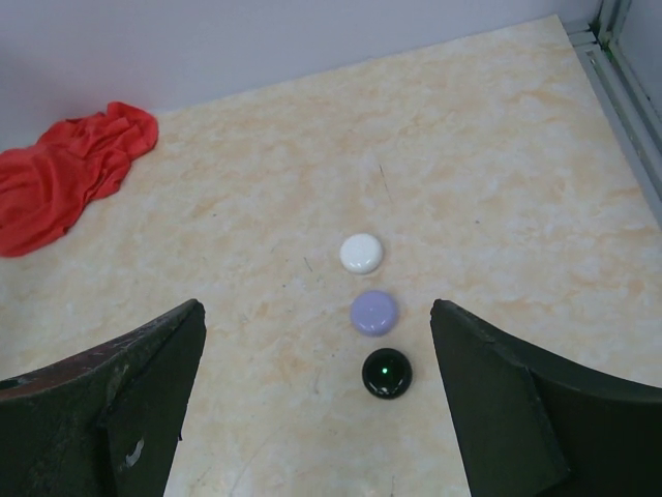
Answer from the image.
Point (28, 291) sits 0.619 m from the camera.
The camera depth at point (21, 389) is 0.071 m.
In camera coordinates, point (569, 161) has a depth of 0.466 m.
In camera coordinates, point (623, 90) has a depth of 0.510 m.
The estimated depth of point (423, 222) from the camera is 0.480 m.
In camera coordinates, point (558, 235) has a depth of 0.425 m.
The estimated depth of point (430, 464) from the camera is 0.355 m.
